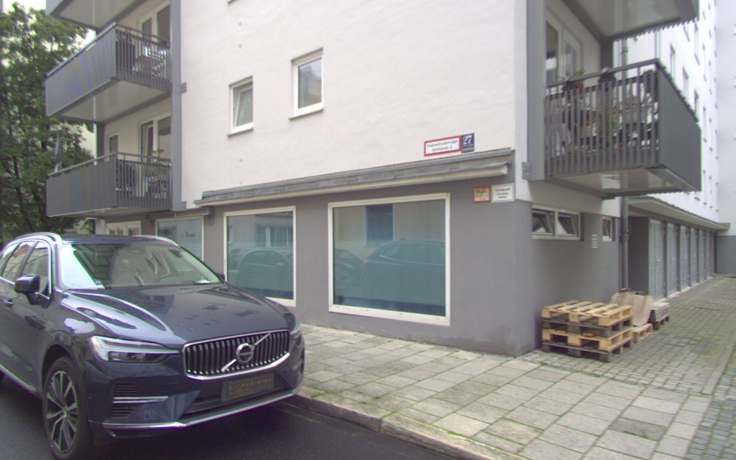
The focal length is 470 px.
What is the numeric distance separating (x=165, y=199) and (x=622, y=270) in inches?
397

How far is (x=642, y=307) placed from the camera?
8.14 m

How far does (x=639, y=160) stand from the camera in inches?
211

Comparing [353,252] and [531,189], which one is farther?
[353,252]

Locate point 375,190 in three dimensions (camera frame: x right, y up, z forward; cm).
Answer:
(12, 59, 729)

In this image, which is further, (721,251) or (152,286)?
(721,251)

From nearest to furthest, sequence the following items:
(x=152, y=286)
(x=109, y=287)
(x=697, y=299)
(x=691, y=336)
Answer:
(x=152, y=286)
(x=109, y=287)
(x=691, y=336)
(x=697, y=299)

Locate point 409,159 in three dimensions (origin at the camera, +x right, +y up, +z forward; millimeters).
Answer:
(607, 988, 6875)

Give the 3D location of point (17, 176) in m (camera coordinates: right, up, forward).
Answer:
(-17.62, 2.60, 23.56)

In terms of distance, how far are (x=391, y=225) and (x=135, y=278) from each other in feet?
12.2

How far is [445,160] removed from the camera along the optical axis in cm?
650

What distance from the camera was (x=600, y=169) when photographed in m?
5.60

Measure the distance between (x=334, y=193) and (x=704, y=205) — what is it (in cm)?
2011

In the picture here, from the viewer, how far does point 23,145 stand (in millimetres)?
26700

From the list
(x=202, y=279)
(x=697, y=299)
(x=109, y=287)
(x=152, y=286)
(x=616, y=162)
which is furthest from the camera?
(x=697, y=299)

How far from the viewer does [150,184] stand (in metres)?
11.1

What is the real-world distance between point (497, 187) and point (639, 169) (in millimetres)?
1673

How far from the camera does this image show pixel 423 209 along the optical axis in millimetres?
6992

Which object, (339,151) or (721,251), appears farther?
(721,251)

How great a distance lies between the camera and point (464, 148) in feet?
20.7

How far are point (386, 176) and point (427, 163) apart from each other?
0.69 metres

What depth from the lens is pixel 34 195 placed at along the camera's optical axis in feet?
78.0

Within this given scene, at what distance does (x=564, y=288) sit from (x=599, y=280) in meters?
1.77
